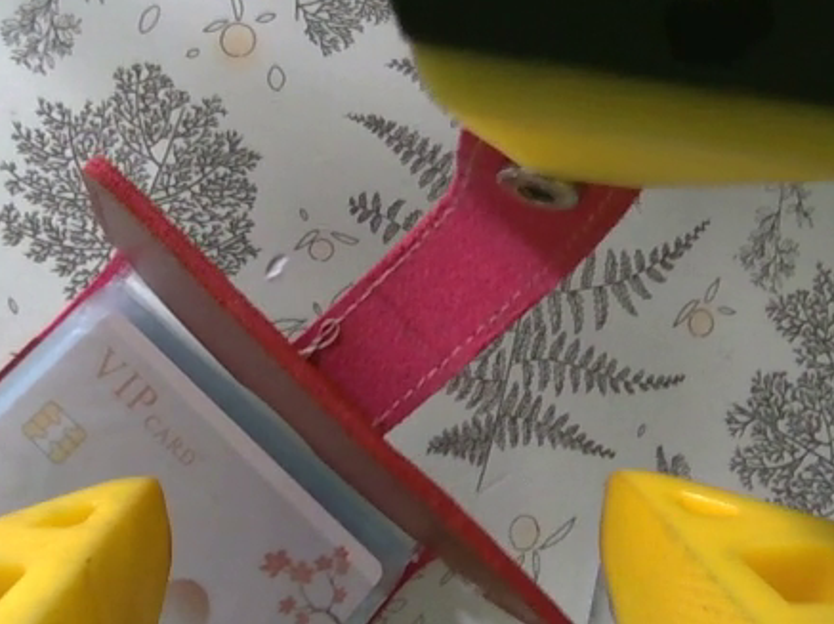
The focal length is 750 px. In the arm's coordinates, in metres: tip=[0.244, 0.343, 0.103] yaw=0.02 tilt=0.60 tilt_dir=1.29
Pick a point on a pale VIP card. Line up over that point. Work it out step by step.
Pale VIP card: pixel (94, 422)
Where the gripper would land: (310, 422)
Offset right in the image ~ -0.047 m
Offset up in the image ~ 0.004 m
Image right, in the arm's axes = (cos(yaw), sin(yaw)) = (cos(0.02), sin(0.02)) = (1.000, 0.020)
Image up, in the arm's axes = (-sin(yaw), cos(yaw)) = (-0.020, 1.000)
Move = offset right * image right + offset up * image up = -0.047 * (1.000, 0.020) + 0.004 * (-0.020, 1.000) = (-0.047, 0.003) m
Target = tip + move = (0.244, 0.343) + (-0.047, 0.003) = (0.197, 0.346) m
Distance to move = sqrt((-0.047)**2 + 0.003**2) = 0.047 m
Already lined up (within 0.02 m)? 0.047 >= 0.02, so no
